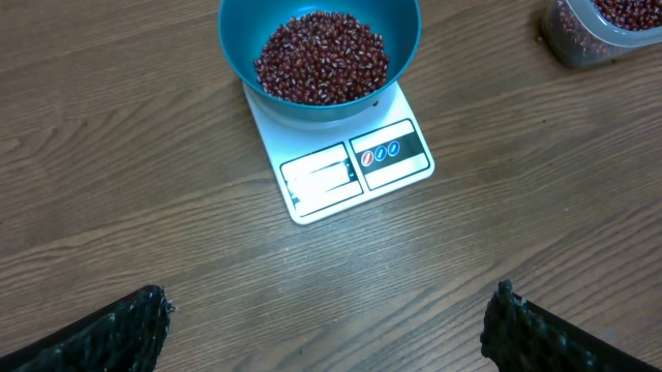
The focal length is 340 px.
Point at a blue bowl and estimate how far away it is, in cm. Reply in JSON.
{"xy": [251, 19], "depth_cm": 31.2}
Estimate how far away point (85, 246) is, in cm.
32.2
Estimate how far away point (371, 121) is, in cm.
33.9
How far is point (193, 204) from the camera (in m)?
0.336
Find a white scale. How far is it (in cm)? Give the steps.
Position in the image: (343, 160)
Edges: (269, 157), (409, 106)
Apparent size = sqrt((409 - 269)**2 + (157 - 106)**2) = 149 px
Real size ~ 15.1 cm
Distance = focal length * real size / apparent size = 340 * 15.1 / 149 = 34.5 cm
